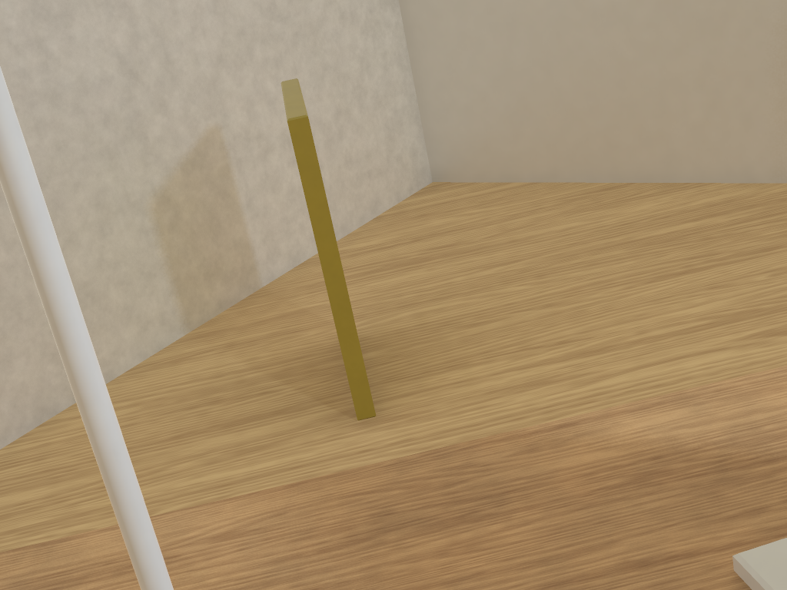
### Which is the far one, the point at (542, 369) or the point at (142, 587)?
the point at (542, 369)

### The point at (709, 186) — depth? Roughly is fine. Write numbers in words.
twelve feet

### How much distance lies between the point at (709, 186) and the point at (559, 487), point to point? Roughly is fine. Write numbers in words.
eleven feet

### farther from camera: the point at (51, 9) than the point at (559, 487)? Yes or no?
yes

